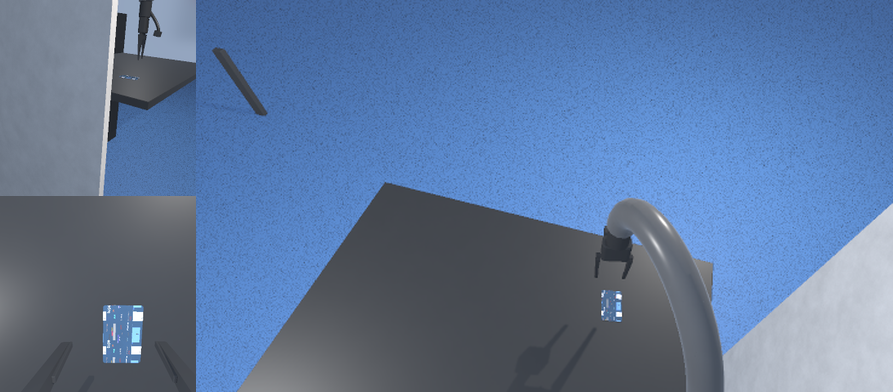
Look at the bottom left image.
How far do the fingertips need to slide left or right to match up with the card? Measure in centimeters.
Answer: right: 1.3 centimeters
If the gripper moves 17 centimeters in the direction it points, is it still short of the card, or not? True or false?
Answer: false
